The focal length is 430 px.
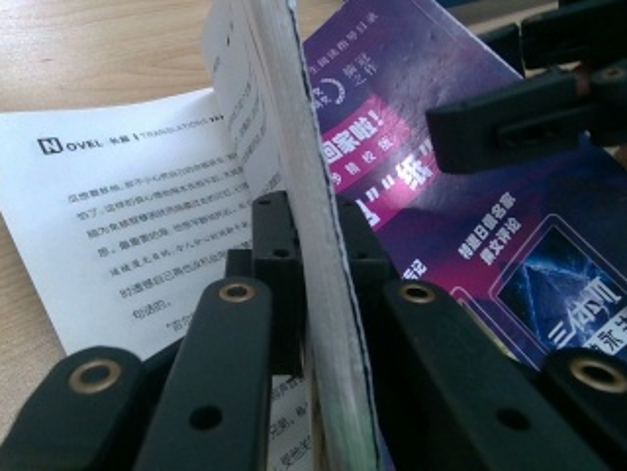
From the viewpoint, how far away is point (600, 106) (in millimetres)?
125

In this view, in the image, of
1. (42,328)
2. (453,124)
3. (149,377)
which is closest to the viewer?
(149,377)

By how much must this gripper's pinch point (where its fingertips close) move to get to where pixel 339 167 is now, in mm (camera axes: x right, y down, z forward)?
(15, -22, 59)

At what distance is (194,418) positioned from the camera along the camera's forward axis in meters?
0.050

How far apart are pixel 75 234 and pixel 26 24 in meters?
0.116

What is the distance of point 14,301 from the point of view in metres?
0.108

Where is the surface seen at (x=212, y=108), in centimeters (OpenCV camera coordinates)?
(-4.2, -5.3, 17.4)

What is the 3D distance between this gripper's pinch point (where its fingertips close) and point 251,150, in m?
0.050

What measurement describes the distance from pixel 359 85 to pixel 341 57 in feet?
0.050

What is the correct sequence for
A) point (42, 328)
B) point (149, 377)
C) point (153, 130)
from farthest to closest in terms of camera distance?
point (153, 130) → point (42, 328) → point (149, 377)

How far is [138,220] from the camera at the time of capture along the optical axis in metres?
0.134

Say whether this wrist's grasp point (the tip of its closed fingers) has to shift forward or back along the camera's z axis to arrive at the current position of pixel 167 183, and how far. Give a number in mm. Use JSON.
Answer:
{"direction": "forward", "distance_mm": 38}

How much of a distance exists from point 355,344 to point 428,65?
138 millimetres

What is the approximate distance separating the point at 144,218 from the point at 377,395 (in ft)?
0.310

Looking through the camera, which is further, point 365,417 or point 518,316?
point 518,316

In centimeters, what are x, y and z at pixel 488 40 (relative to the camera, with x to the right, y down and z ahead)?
(7.0, -7.9, 17.8)

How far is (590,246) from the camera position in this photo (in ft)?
0.499

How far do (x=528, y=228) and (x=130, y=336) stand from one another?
0.136 m

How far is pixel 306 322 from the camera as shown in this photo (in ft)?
0.282

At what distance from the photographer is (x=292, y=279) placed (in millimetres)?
84

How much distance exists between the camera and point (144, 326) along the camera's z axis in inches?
4.53

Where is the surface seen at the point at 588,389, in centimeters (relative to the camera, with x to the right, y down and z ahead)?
(3.6, 2.0, 5.9)

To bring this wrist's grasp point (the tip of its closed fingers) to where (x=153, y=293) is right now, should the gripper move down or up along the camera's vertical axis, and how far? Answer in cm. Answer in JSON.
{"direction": "down", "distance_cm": 2.2}

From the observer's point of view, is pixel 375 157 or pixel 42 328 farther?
pixel 375 157

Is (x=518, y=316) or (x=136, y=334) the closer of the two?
(x=136, y=334)

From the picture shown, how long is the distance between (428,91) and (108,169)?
0.124 metres

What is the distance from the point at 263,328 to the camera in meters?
0.066
